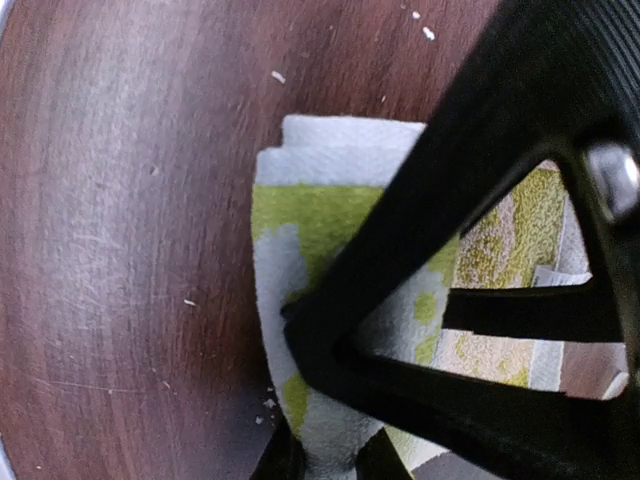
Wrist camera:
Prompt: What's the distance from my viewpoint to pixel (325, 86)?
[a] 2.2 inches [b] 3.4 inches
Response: b

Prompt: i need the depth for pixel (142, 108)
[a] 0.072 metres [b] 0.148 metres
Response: a

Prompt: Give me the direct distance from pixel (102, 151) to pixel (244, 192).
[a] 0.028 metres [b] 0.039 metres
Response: b

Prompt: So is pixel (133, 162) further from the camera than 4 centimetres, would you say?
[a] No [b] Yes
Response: b

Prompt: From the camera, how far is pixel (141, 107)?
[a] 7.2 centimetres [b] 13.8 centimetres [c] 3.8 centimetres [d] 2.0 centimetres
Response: a

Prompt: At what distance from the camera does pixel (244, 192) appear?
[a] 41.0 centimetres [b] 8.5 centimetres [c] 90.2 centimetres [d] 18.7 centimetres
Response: b

